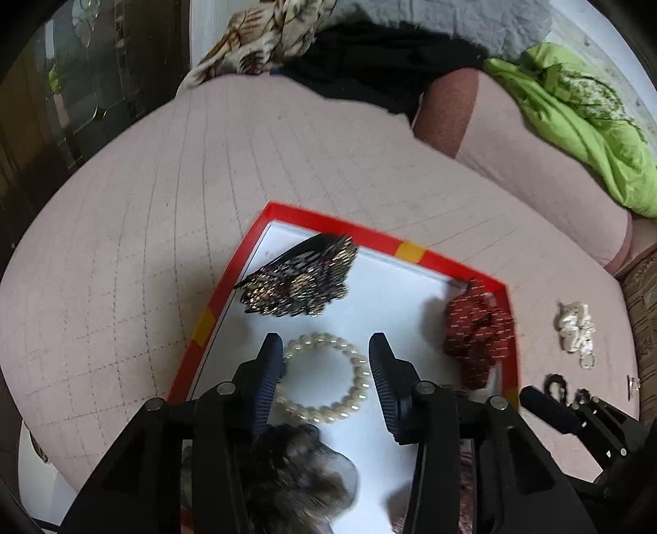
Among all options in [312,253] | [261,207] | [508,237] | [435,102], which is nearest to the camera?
[312,253]

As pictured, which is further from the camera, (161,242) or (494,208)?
(494,208)

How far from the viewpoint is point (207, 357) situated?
16.3 cm

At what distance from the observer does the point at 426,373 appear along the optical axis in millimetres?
183

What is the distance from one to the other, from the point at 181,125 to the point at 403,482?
1.836ft

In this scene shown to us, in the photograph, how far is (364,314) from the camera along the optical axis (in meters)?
0.20

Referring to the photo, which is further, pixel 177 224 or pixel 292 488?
pixel 177 224

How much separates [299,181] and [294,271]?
163 millimetres

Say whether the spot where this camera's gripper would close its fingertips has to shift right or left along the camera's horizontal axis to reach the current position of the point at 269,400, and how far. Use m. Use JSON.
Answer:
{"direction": "left", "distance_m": 0.022}

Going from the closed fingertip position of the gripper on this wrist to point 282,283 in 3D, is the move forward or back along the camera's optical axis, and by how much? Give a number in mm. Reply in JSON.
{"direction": "forward", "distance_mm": 36}

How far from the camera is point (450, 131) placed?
16.34 inches

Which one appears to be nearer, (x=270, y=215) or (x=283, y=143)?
(x=270, y=215)

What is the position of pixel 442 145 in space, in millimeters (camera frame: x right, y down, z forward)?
(242, -273, 444)

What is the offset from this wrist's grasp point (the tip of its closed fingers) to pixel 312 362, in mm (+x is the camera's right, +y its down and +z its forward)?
(-10, 29, 45)

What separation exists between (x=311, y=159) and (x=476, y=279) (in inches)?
9.89

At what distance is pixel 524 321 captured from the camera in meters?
0.24

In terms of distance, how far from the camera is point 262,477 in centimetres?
9.6

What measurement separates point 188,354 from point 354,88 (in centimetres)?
56.1

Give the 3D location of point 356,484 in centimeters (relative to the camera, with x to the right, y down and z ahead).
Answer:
(1.7, 11.9, 10.6)

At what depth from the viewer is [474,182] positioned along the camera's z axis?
1.283 feet

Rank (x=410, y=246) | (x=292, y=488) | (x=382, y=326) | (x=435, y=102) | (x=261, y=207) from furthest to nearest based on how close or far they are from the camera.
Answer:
(x=435, y=102) → (x=261, y=207) → (x=410, y=246) → (x=382, y=326) → (x=292, y=488)

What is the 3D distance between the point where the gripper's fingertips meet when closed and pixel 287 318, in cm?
6.7

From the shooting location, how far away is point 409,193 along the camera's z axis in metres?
0.32

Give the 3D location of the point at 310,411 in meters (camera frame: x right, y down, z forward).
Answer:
(-0.011, 0.094, 0.156)

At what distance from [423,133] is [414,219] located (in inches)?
12.10

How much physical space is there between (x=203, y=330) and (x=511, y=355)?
0.27 metres

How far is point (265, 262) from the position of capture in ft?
0.70
